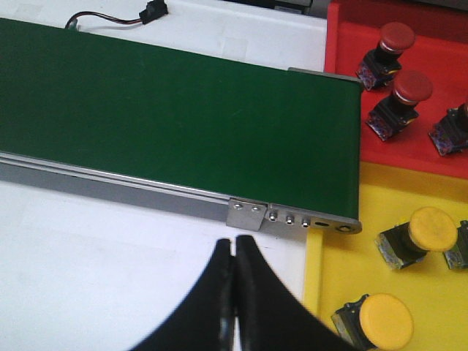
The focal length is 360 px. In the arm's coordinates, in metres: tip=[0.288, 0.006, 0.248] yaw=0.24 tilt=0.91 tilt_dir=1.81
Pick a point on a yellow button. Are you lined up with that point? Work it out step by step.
Yellow button: pixel (433, 229)
Where the gripper would land if lowered vertically: (239, 342)
Gap right in the picture ≈ 0.158 m
Gap up in the picture ≈ 0.070 m
Picture right, in the arm's axes = (cos(yaw), sin(yaw)) = (cos(0.24), sin(0.24)) = (0.971, 0.238)
Picture up, in the arm's axes = (-sin(yaw), cos(yaw)) = (-0.238, 0.971)
Move = gap right × picture right + gap up × picture up = 0.158 × (0.971, 0.238) + 0.070 × (-0.238, 0.971) = (0.137, 0.106) m
Target = tip + move = (0.288, 0.006) + (0.137, 0.106) = (0.425, 0.112) m
Distance to move = √(0.137² + 0.106²) = 0.173 m
Lined up (within 0.02 m)? 0.173 ≥ 0.02, so no
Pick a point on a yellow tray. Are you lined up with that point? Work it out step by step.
Yellow tray: pixel (346, 268)
Where the gripper would land if lowered vertically: (239, 342)
Gap right in the picture ≈ 0.105 m
Gap up in the picture ≈ 0.061 m
Picture right, in the arm's axes = (cos(yaw), sin(yaw)) = (cos(0.24), sin(0.24)) = (0.971, 0.238)
Picture up, in the arm's axes = (-sin(yaw), cos(yaw)) = (-0.238, 0.971)
Move = gap right × picture right + gap up × picture up = 0.105 × (0.971, 0.238) + 0.061 × (-0.238, 0.971) = (0.087, 0.084) m
Target = tip + move = (0.288, 0.006) + (0.087, 0.084) = (0.375, 0.090) m
Distance to move = √(0.087² + 0.084²) = 0.121 m
Lined up (within 0.02 m)? 0.121 ≥ 0.02, so no
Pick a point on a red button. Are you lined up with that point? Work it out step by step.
Red button: pixel (397, 36)
Where the gripper would land if lowered vertically: (239, 342)
Gap right in the picture ≈ 0.180 m
Gap up in the picture ≈ 0.284 m
Picture right, in the arm's axes = (cos(yaw), sin(yaw)) = (cos(0.24), sin(0.24)) = (0.971, 0.238)
Picture up, in the arm's axes = (-sin(yaw), cos(yaw)) = (-0.238, 0.971)
Move = gap right × picture right + gap up × picture up = 0.180 × (0.971, 0.238) + 0.284 × (-0.238, 0.971) = (0.107, 0.319) m
Target = tip + move = (0.288, 0.006) + (0.107, 0.319) = (0.395, 0.325) m
Distance to move = √(0.107² + 0.319²) = 0.336 m
Lined up (within 0.02 m)? 0.336 ≥ 0.02, so no
